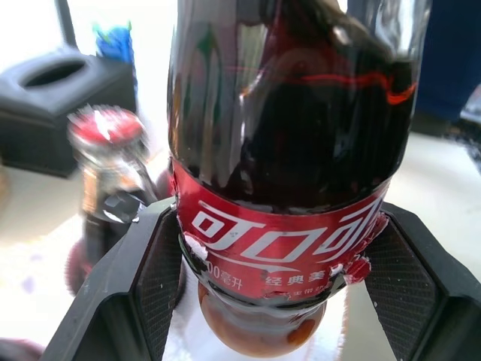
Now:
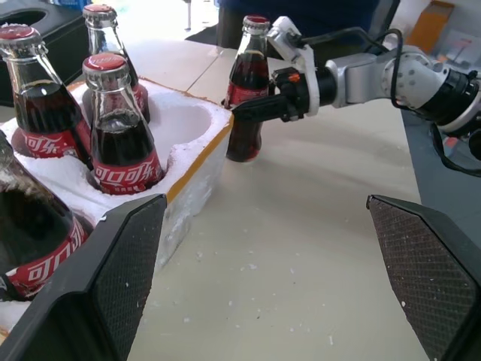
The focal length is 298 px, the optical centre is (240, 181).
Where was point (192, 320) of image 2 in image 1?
out of view
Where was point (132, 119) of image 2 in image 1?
hidden
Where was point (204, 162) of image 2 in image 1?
hidden
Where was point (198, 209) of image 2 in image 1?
hidden
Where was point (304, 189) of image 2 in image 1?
hidden
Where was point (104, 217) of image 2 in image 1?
on the gripper
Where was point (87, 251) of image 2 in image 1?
on the gripper
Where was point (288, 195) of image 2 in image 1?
hidden
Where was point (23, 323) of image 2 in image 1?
on the gripper
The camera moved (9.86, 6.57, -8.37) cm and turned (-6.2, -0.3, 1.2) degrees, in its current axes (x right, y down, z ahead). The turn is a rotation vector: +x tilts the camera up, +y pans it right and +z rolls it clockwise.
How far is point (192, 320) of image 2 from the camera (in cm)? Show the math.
Same point in image 1: out of view, so can't triangulate
Estimated depth ≈ 25.6 cm
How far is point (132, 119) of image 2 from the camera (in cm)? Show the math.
Same point in image 1: hidden, so can't triangulate
Estimated depth ≈ 21.4 cm
